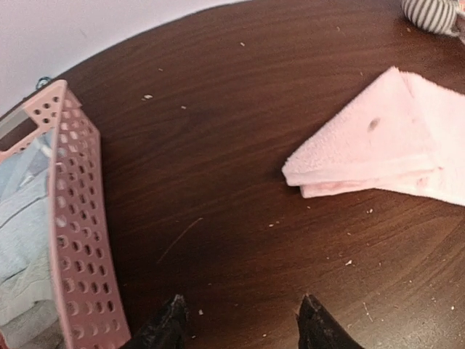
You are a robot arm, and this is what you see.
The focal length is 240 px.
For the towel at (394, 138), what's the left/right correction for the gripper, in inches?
Right by 5.8 in
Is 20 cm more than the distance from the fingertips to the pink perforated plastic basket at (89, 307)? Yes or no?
Yes
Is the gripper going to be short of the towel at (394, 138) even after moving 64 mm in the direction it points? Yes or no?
Yes
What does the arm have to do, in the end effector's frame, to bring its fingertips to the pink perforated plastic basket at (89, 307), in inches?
Left by 4.0 in, down by 1.8 in, forward by 0.8 in
